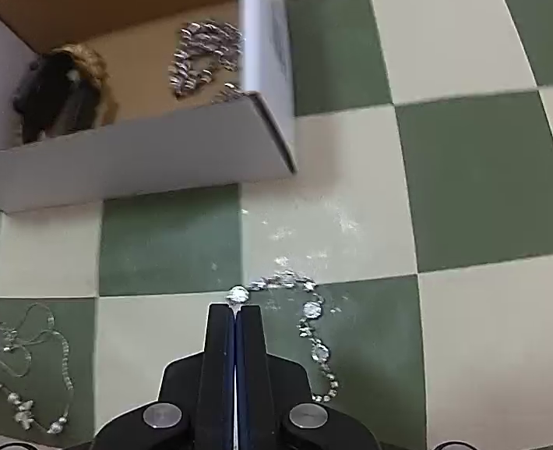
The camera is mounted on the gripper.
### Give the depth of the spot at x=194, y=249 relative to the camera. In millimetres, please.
214 millimetres.

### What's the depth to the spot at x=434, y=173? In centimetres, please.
19.8 centimetres.

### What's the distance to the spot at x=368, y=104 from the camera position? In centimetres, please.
21.4 centimetres.

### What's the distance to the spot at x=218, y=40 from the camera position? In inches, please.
9.3 inches.

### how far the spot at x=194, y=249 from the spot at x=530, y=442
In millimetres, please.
168 millimetres.

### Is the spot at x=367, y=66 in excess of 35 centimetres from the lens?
No.

